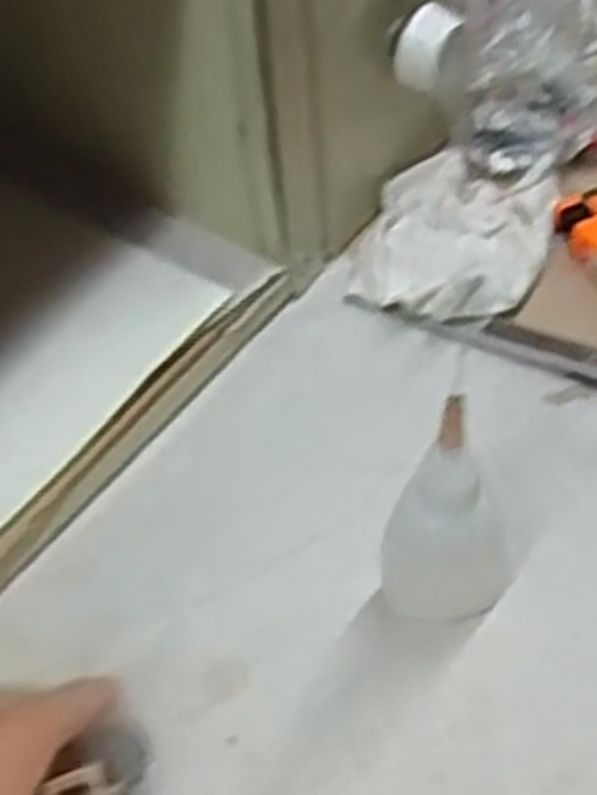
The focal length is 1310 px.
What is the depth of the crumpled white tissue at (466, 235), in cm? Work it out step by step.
Edges: (363, 232), (540, 276)
Physical span ≈ 6.3 cm
Span in the image = √((540 − 363)² + (276 − 232)²) = 182 px
Depth = focal length × physical span ÷ span in the image = 1310 × 6.3 ÷ 182 = 45.3 cm
